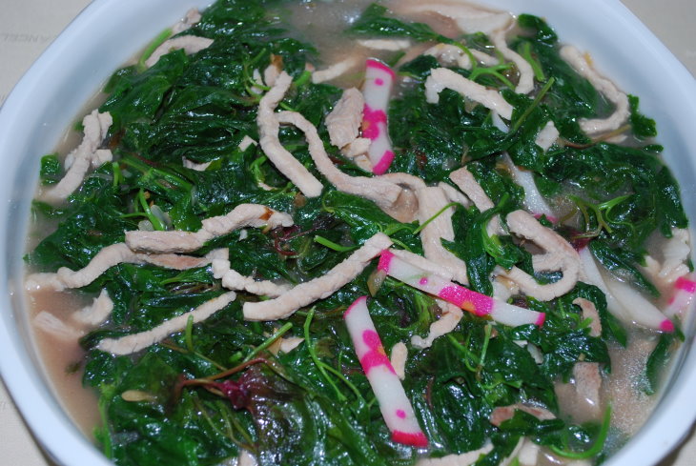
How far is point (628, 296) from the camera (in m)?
0.365
